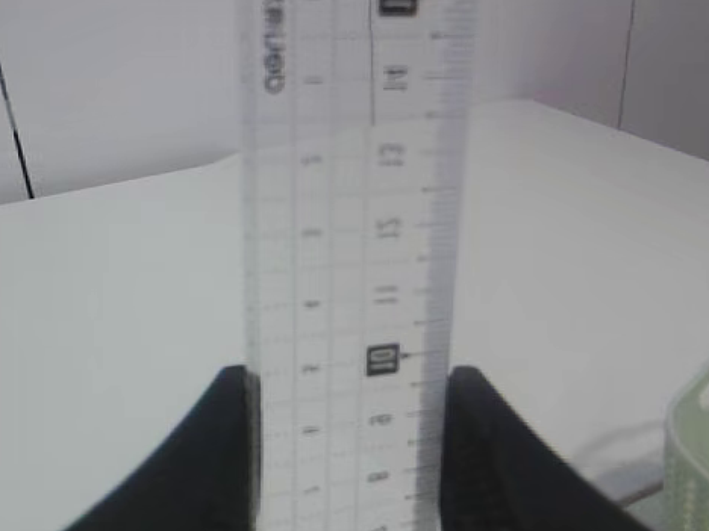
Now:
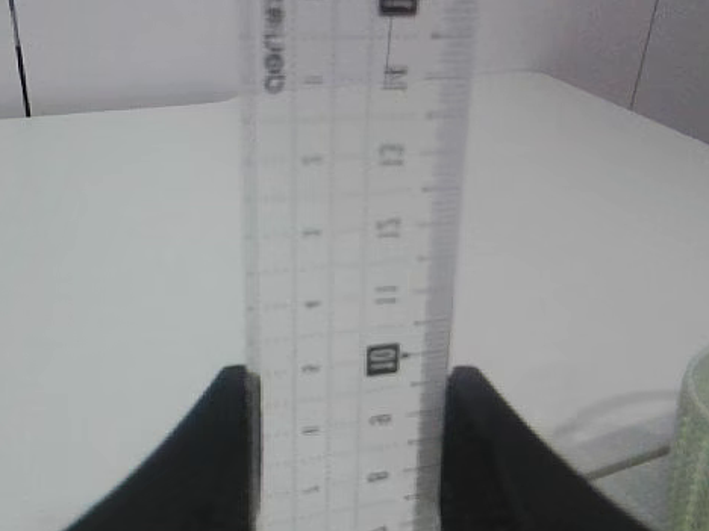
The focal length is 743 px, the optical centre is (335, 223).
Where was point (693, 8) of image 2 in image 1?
[669, 22]
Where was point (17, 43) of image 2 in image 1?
[14, 129]
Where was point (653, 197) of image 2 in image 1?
[644, 219]
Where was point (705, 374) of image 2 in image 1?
[686, 412]
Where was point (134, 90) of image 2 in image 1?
[130, 162]
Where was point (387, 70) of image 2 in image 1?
moved
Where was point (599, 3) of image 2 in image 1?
[575, 28]
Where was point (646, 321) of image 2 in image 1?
[643, 349]
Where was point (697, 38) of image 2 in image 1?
[677, 50]
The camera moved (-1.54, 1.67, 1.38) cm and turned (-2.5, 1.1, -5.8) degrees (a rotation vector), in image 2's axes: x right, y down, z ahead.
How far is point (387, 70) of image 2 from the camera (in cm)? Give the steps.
In image 1: it moved, so can't triangulate
Estimated depth ≈ 10.9 cm
